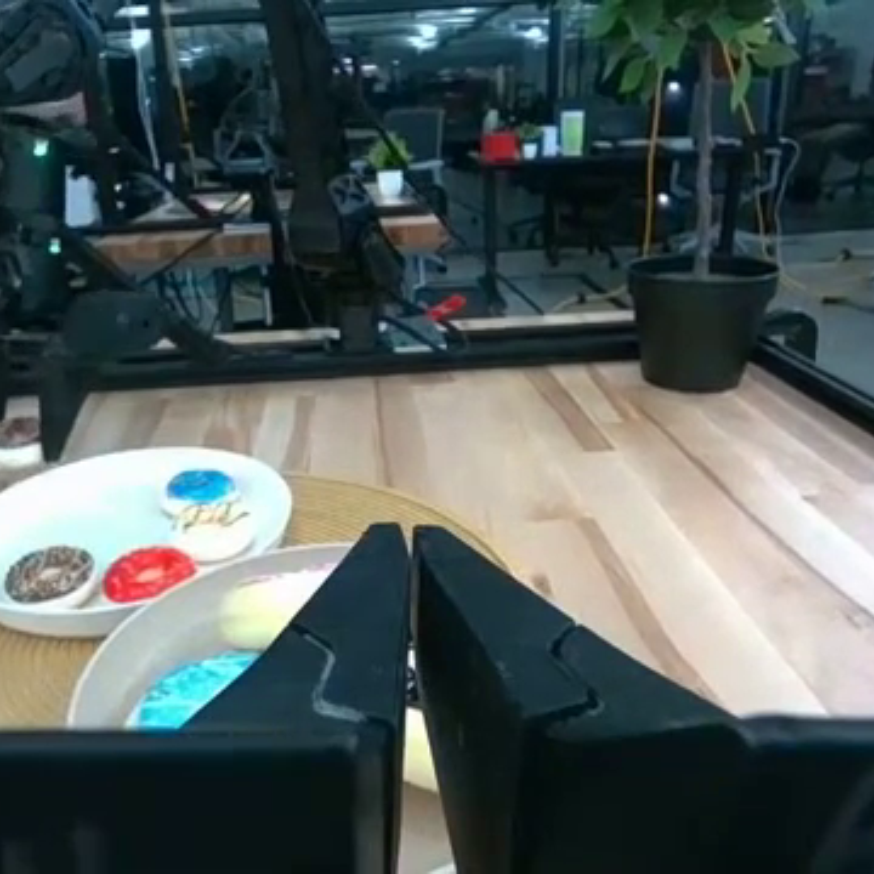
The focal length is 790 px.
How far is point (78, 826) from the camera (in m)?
0.034
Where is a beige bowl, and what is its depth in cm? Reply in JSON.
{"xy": [168, 634], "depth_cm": 35.2}
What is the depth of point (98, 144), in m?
0.512
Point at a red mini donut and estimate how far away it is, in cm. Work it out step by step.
Pixel: (151, 569)
Edges: (102, 587), (190, 558)
Size in pixels = sqrt((190 - 102)^2 + (587 - 558)^2) = 93 px
True size ≈ 4.6 cm
Distance from the camera = focal length * true size / size in pixels = 790 * 4.6 / 93 = 39.1 cm
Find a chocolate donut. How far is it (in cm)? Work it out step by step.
Pixel: (49, 571)
Edges: (6, 585), (93, 563)
Size in pixels = sqrt((93 - 6)^2 + (585 - 563)^2) = 90 px
True size ≈ 4.5 cm
Distance from the camera = focal length * true size / size in pixels = 790 * 4.5 / 90 = 39.5 cm
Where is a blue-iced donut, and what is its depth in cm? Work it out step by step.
Pixel: (200, 486)
Edges: (163, 497), (231, 479)
Size in pixels = sqrt((231 - 163)^2 + (497 - 479)^2) = 70 px
True size ≈ 4.4 cm
Distance from the camera = focal length * true size / size in pixels = 790 * 4.4 / 70 = 49.7 cm
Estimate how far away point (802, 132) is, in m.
4.031
